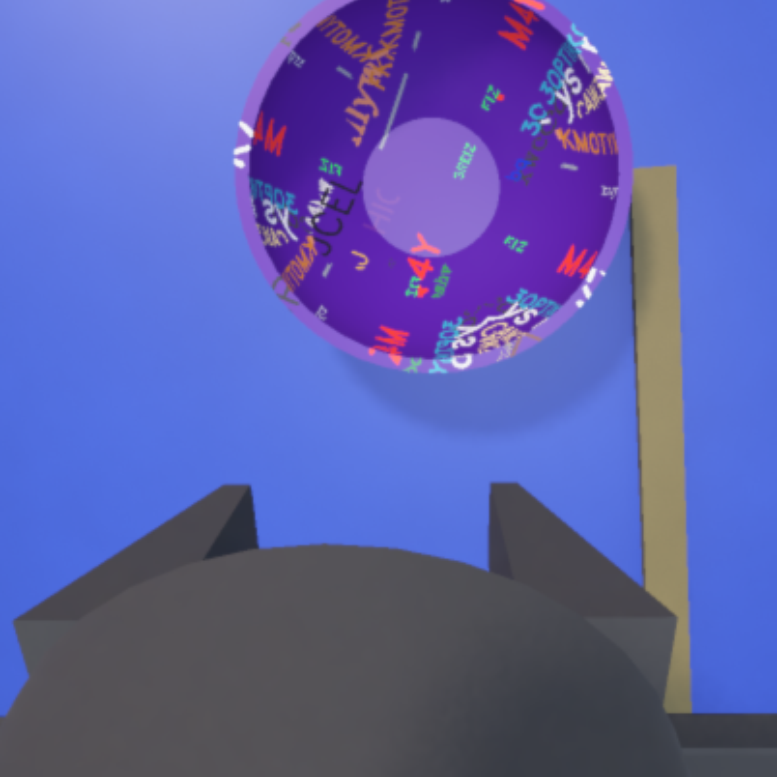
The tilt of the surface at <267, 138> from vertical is 20 degrees.
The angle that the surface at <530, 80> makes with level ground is 55 degrees.
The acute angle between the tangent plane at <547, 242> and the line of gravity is 37 degrees.
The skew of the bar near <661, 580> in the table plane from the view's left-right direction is 86 degrees.
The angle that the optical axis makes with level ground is 80 degrees.
